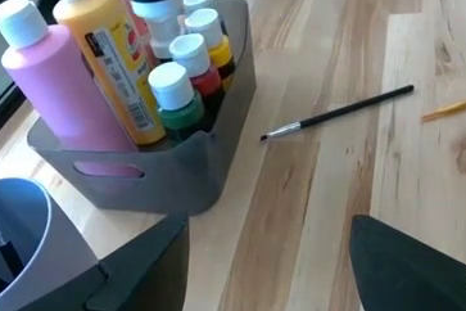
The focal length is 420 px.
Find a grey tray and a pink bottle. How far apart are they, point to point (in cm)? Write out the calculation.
Grey tray: at (179, 186), depth ≈ 29.8 cm
Pink bottle: at (41, 59), depth ≈ 26.2 cm
Gap across the image ≈ 11.6 cm
Depth gap = 29.8 − 26.2 = 3.6 cm
Total distance = √(gap across the image² + depth gap²) = √(11.6² + 3.6²) = 12.1 cm
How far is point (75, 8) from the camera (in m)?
0.296
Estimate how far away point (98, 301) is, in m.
0.062
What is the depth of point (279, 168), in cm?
33.8
